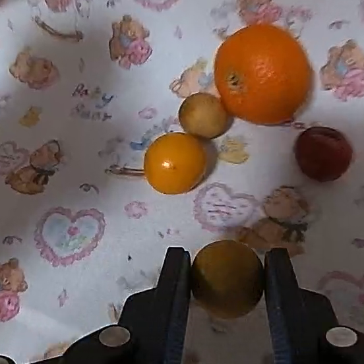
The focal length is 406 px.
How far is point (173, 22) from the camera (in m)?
0.226
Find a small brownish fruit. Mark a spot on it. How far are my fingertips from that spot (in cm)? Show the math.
Where the fingertips would meet: at (230, 266), depth ≈ 12.9 cm
Small brownish fruit: at (226, 278), depth ≈ 11.0 cm
Ahead = object depth − fingertip depth = 11.0 − 12.9 = -1.9 cm
Right of the fingertips ≈ -0.1 cm
Down from the fingertips ≈ -0.2 cm
Distance = √(ahead² + right² + down²) = √((-1.9)² + (-0.1)² + (-0.2)²) = 1.9 cm
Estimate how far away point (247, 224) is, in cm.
17.6
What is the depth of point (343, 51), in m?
0.209
